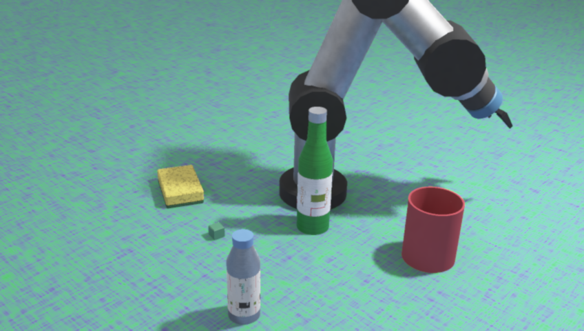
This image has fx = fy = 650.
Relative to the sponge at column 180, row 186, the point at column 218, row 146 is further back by 22 centimeters.
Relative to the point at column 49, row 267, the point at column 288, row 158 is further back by 35 centimeters.
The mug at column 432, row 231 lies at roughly 104 centimeters from the camera.
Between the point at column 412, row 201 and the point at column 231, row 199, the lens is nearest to the point at column 412, row 201.
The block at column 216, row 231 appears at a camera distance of 114 centimeters.
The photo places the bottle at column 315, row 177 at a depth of 111 centimeters.
